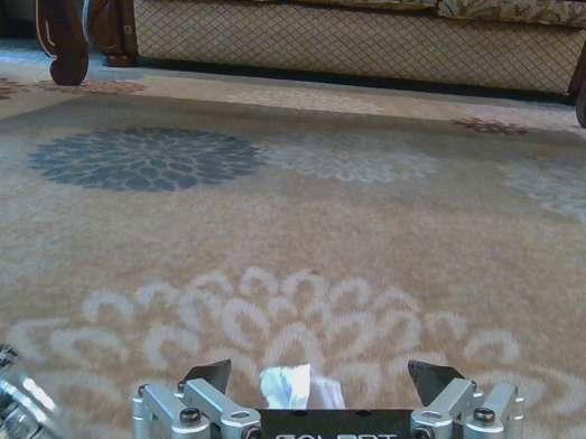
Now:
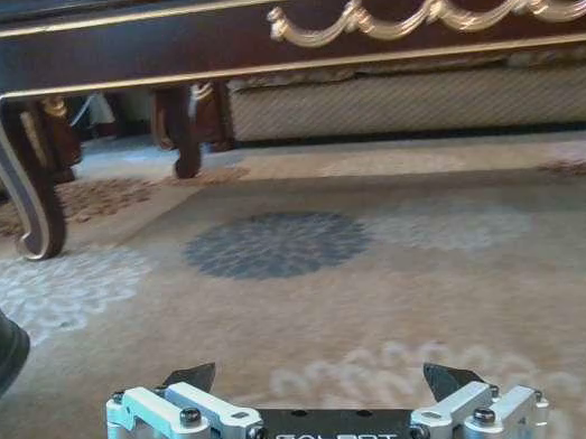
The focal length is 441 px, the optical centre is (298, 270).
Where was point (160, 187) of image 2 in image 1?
[30, 89]
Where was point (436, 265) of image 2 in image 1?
[329, 195]
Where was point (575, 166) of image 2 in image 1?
[487, 124]
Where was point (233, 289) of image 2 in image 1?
[77, 198]
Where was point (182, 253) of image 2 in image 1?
[26, 155]
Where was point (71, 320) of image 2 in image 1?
out of view
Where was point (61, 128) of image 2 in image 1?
out of view
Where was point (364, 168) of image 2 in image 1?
[276, 100]
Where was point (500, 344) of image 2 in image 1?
[383, 278]
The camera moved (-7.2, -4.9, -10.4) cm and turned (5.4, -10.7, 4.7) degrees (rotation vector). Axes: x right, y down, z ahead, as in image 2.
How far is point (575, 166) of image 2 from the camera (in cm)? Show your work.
Match in image 1: (487, 124)
Lens distortion: small
With the camera's turn undone = (487, 124) rotated by (-5.4, 10.7, -4.7) degrees = (574, 137)
Parallax in y = 137 - 166 = -29 px
Pixels from centre = 137 - 270 = -133 px
Depth = (focal length * move down - pixels from centre * move ahead) / parallax = (441 * (-4.9) - (-133) * (-10.4)) / (-29) = (-2160.9 - 1383.2) / (-29) = -3544.1 / (-29) = 122.2 cm
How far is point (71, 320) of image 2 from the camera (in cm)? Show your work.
Match in image 1: out of view, so can't triangulate
Depth by eye ≈ 65.3 cm
